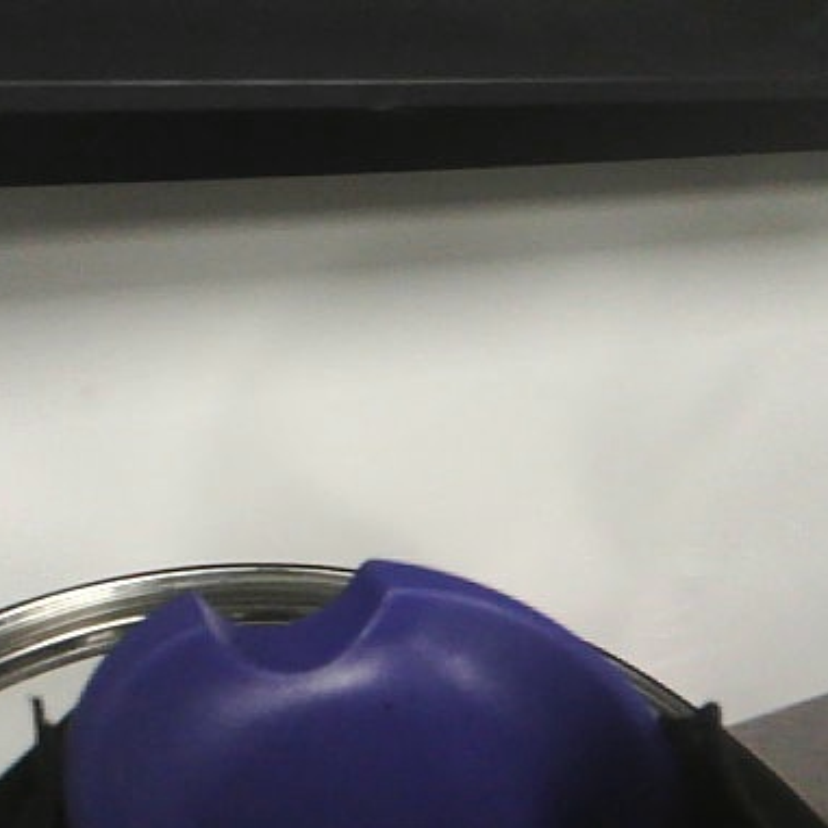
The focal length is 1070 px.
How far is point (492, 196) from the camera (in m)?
0.367
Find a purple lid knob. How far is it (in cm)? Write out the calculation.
Pixel: (377, 816)
Endpoints: (68, 808), (677, 797)
Size in pixels = √((677 - 68)² + (808 - 797)²) = 609 px
Real size ≈ 5.8 cm
Distance = focal length · real size / size in pixels = 1070 · 5.8 / 609 = 10.2 cm
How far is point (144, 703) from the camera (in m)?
0.103
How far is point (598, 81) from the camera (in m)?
0.290
